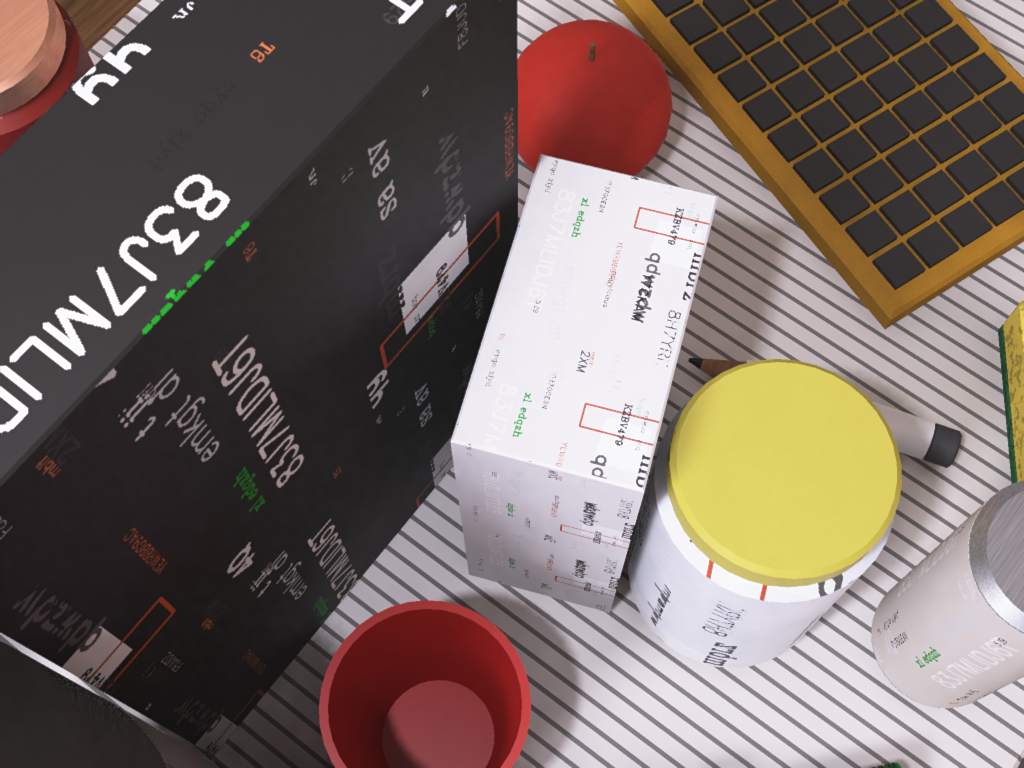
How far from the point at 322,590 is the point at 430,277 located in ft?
0.525

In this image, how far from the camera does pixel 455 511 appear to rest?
0.559 m

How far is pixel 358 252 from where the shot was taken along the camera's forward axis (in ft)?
1.145

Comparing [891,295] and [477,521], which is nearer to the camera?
[477,521]

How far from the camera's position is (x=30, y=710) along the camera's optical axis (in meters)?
0.290

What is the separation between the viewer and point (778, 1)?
0.635 m

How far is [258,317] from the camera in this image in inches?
12.67

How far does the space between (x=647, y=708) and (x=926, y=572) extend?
0.126 m

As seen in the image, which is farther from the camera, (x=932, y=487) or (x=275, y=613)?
(x=932, y=487)

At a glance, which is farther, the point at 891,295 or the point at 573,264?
the point at 891,295

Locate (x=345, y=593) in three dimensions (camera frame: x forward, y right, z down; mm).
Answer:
(542, -67, 85)

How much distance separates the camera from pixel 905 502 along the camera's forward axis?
1.836 ft

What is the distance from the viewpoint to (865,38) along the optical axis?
62.7 cm

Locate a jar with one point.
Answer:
(761, 511)

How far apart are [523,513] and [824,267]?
227 millimetres

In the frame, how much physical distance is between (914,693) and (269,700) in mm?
251

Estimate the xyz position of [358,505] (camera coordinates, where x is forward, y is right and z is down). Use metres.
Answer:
(0.484, -0.055, 0.044)

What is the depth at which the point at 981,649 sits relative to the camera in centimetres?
43.9
